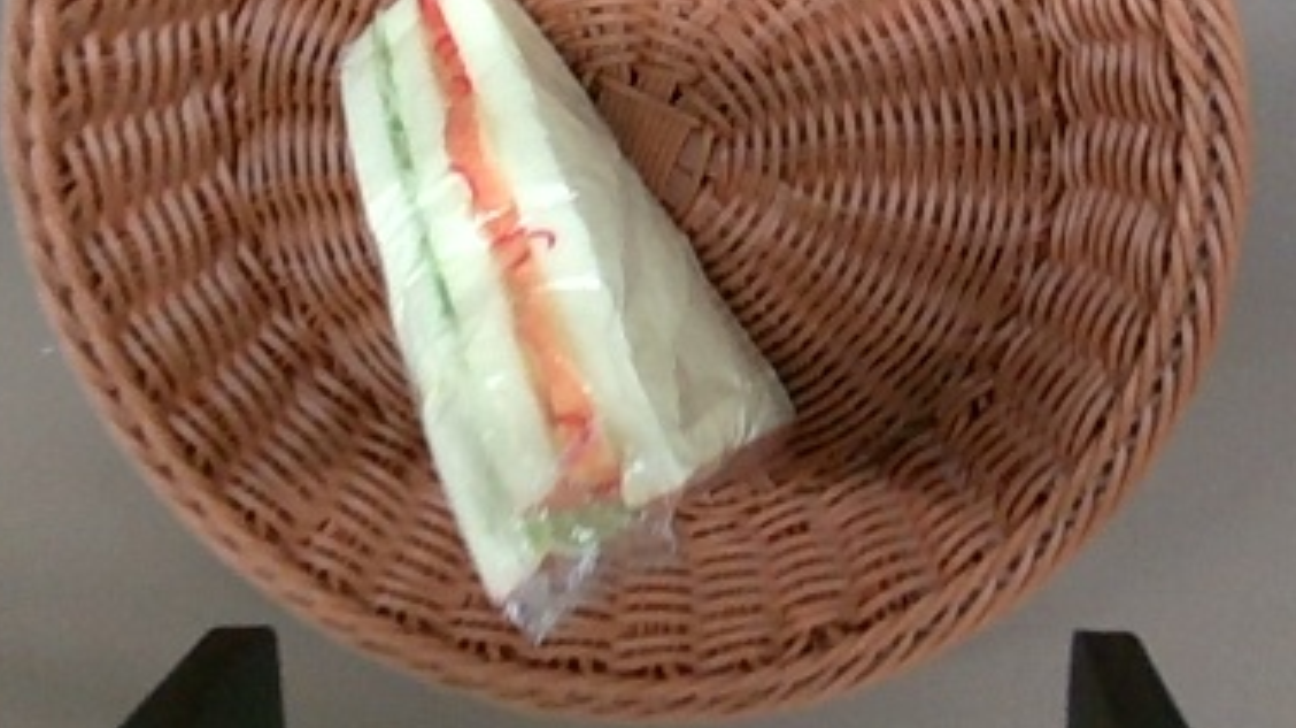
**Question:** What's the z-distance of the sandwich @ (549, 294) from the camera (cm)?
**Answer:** approx. 27.5 centimeters

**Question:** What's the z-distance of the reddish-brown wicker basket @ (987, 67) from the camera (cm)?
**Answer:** approx. 34.0 centimeters

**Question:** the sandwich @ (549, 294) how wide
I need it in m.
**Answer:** approx. 0.066 meters

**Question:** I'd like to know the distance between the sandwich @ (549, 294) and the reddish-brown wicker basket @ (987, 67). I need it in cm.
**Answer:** approx. 13.1 centimeters

